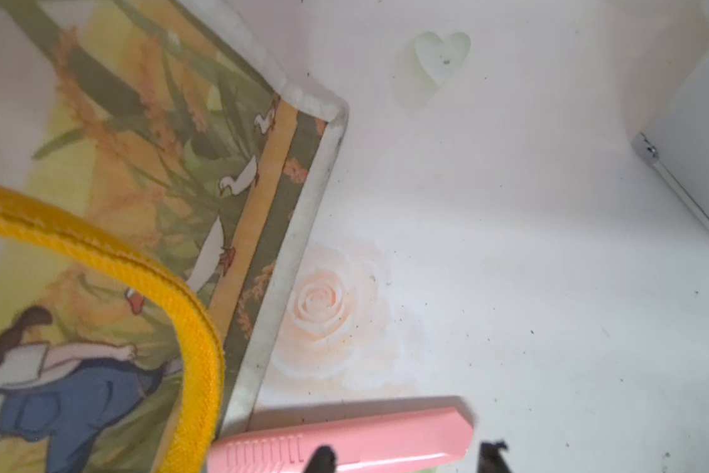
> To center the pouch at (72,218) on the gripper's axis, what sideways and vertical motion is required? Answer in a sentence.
101 millimetres left and 31 millimetres up should do it.
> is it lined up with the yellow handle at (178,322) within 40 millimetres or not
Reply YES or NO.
NO
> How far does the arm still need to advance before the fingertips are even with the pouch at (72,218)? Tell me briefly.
Looks like 51 millimetres.
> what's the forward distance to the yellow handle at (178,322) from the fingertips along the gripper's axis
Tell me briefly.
64 millimetres more.
